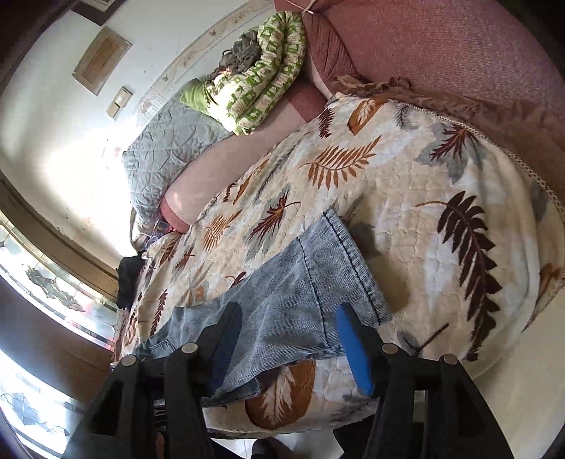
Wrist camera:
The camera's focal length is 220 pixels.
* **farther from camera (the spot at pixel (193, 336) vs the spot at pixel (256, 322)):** The spot at pixel (193, 336).
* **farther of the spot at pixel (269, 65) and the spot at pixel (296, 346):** The spot at pixel (269, 65).
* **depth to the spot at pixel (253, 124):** 0.59 m.
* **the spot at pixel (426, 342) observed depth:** 0.15 m.
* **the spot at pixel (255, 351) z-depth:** 0.22 m.
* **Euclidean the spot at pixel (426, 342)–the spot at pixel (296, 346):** 0.13 m.
